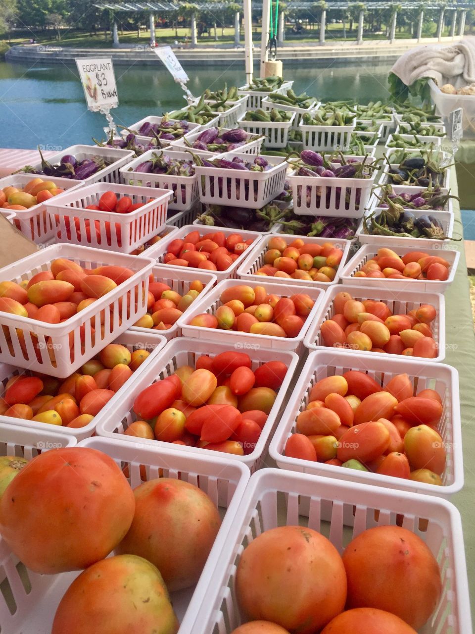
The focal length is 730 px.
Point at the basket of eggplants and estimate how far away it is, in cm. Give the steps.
Location: (332, 184)
Edges: (291, 186), (373, 181)
Size in the image = √((373 - 291)² + (186 - 181)²) = 82 px
True size ≈ 13.1 cm
Depth = focal length · true size / size in the image = 730 · 13.1 / 82 = 116.6 cm
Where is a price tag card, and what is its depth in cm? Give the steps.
Location: (98, 83)
Edges: (91, 59), (106, 109)
Size in the image = √((106 - 91)² + (109 - 59)²) = 52 px
True size ≈ 10.3 cm
Depth = focal length · true size / size in the image = 730 · 10.3 / 52 = 144.6 cm
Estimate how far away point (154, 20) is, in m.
1.875
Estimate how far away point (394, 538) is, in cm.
62.2
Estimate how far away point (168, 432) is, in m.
0.767
